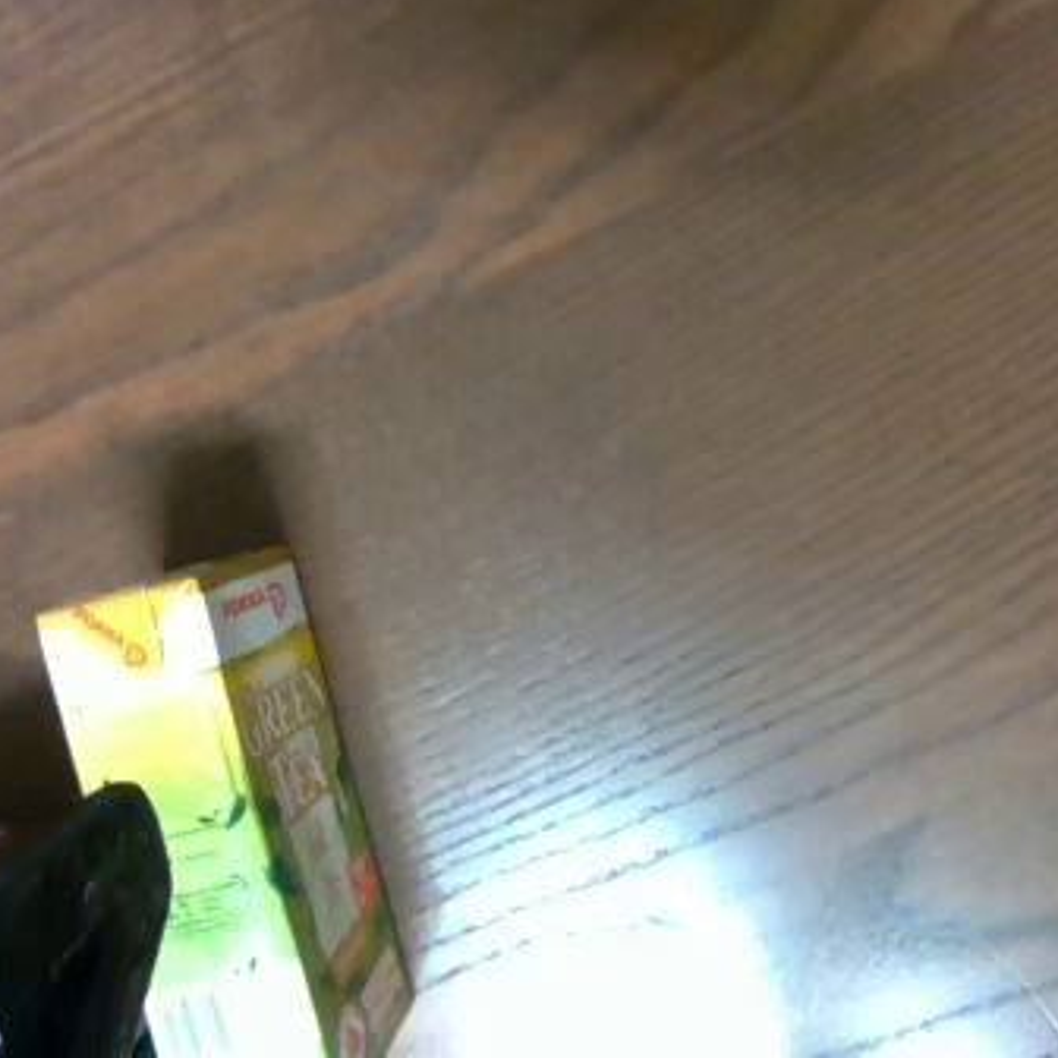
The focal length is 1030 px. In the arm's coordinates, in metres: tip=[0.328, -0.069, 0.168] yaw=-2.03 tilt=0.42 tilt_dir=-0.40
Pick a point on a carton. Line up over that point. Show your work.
Carton: pixel (181, 659)
Spot straight below the gripper: (677, 612)
Offset right in the picture ~ -0.107 m
Offset up in the picture ~ -0.005 m
Picture right, in the arm's axes = (cos(yaw), sin(yaw)) = (cos(-2.03), sin(-2.03)) = (-0.443, -0.896)
Picture up, in the arm's axes = (-sin(yaw), cos(yaw)) = (0.896, -0.443)
Move = offset right * picture right + offset up * picture up = -0.107 * (-0.443, -0.896) + (-0.005) * (0.896, -0.443) = (0.043, 0.098) m
Goal = tip + move = (0.328, -0.069) + (0.043, 0.098) = (0.371, 0.029) m
Length of the move = sqrt(0.043**2 + 0.098**2) = 0.107 m
Lined up before moving (within 0.02 m)? 0.107 >= 0.02, so no
